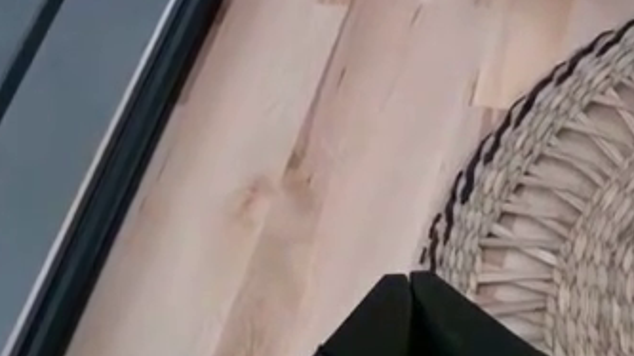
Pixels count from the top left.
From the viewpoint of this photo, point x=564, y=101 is 297 millimeters away.
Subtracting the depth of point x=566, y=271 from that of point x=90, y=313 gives 96 millimeters.
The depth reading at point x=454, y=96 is 330 millimeters.
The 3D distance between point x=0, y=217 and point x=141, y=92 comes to 1466 millimeters.
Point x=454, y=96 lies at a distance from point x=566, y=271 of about 112 millimeters.
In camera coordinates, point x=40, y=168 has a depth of 1681 millimeters.
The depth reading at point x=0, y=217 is 1667 millimeters.
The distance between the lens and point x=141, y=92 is 398 millimeters.
